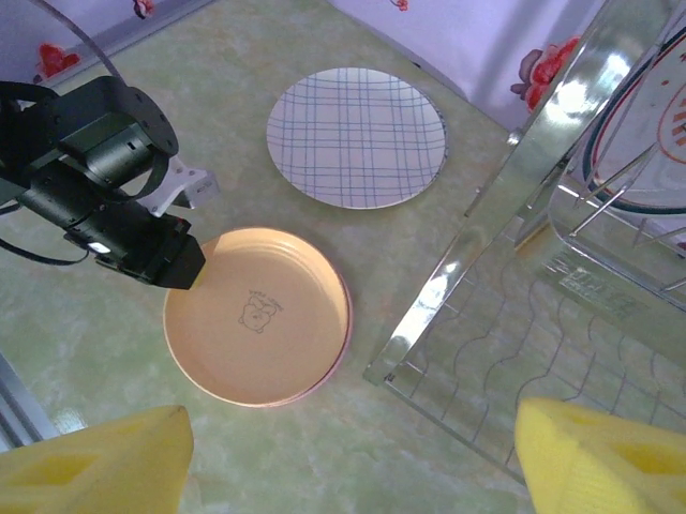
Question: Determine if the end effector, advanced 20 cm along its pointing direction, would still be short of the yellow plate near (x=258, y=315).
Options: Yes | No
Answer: Yes

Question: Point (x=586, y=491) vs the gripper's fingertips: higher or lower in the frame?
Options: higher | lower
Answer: lower

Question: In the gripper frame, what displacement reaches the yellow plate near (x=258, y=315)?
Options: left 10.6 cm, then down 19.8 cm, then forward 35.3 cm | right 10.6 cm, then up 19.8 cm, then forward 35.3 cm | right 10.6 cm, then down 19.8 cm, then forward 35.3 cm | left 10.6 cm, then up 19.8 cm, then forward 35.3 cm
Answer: left 10.6 cm, then down 19.8 cm, then forward 35.3 cm

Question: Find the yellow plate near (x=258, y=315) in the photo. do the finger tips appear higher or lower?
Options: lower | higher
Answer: lower

